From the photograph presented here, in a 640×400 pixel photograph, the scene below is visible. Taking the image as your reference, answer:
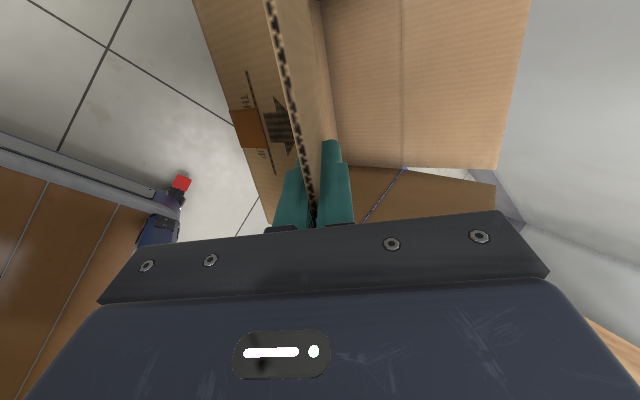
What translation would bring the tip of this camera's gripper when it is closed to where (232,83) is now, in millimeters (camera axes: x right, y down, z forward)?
(-101, -105, 117)

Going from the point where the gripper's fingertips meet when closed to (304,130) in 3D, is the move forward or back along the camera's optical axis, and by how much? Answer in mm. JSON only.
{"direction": "back", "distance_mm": 65}

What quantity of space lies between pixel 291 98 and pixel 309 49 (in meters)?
0.077

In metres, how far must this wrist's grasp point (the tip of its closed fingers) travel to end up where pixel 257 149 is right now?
0.175

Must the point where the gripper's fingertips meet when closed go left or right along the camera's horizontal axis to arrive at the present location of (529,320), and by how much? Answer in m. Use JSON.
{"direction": "right", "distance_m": 0.036}

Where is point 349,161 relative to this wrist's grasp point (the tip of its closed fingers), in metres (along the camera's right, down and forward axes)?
(0.066, -0.058, 0.375)

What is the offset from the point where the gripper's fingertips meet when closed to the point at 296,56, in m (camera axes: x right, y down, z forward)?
(-0.010, -0.025, -0.063)

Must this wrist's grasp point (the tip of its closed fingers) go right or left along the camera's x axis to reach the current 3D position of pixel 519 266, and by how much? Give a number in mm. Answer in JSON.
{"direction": "right", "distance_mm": 42}

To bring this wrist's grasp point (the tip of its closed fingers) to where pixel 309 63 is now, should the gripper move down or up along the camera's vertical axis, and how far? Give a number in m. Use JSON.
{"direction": "up", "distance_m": 0.045}

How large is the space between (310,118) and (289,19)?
1.41 inches

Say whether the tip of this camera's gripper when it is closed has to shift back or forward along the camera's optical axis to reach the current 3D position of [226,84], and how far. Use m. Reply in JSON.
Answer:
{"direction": "forward", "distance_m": 0.123}

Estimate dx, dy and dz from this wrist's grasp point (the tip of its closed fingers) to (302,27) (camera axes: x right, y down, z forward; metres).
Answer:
(-0.009, -0.056, -0.036)

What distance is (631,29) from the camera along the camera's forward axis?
304 mm

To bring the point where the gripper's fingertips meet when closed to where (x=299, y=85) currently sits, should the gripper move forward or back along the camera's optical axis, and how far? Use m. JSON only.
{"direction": "back", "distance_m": 0.064}

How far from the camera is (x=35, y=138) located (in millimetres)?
434

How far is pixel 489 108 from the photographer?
35.3 cm

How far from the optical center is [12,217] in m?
0.342

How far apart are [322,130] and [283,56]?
86 millimetres

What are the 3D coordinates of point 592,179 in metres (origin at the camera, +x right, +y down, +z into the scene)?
(0.732, -0.055, 0.625)

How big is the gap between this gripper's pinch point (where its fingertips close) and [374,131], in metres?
0.343
